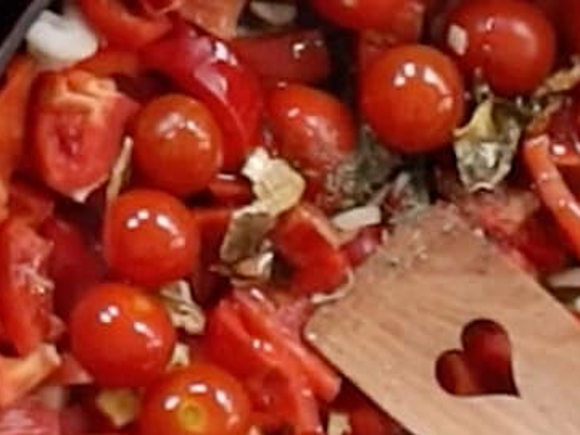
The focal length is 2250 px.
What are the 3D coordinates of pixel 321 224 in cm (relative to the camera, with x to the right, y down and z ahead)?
(1, 0, 94)

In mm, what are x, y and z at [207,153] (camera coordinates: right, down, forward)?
(-34, -26, 925)

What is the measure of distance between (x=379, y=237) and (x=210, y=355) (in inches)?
3.4

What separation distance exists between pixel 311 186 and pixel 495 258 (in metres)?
0.09

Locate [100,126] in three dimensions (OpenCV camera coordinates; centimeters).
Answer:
(-8, -4, 93)

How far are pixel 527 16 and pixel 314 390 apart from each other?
18 cm

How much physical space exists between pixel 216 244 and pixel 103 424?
89 mm

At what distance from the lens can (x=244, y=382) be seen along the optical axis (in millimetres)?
939

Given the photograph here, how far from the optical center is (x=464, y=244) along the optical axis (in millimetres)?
919

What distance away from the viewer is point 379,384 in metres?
0.92

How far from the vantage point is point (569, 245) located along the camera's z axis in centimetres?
95

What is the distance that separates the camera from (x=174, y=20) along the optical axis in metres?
0.93

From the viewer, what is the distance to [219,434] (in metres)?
0.91

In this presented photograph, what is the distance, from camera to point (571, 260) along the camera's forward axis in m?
0.96

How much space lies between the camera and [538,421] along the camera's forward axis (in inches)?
35.5

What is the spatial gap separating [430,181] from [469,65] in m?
0.05

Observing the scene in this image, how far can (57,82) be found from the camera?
3.01ft

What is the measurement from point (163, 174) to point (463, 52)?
0.14 meters
